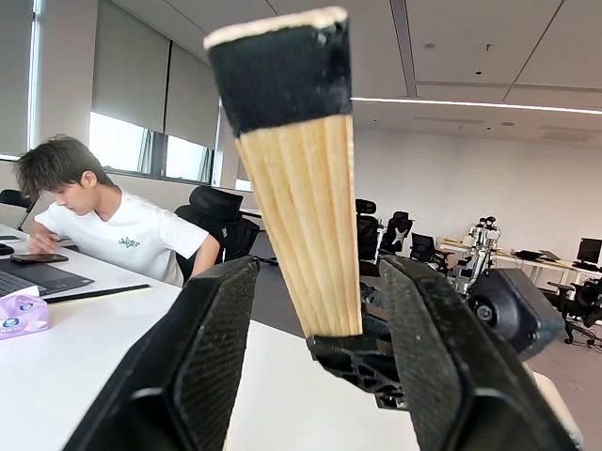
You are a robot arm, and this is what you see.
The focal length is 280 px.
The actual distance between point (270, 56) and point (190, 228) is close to 117.2 centimetres.
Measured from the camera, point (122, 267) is 109.5 centimetres away.
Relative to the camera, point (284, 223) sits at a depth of 8.3 centimetres.
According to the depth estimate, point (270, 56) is 6.3 centimetres from the camera.
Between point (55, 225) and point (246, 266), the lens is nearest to point (246, 266).
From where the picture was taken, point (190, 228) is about 113.7 centimetres away.
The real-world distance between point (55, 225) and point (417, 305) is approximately 143.0 centimetres.
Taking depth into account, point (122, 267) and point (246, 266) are 122.4 centimetres apart.
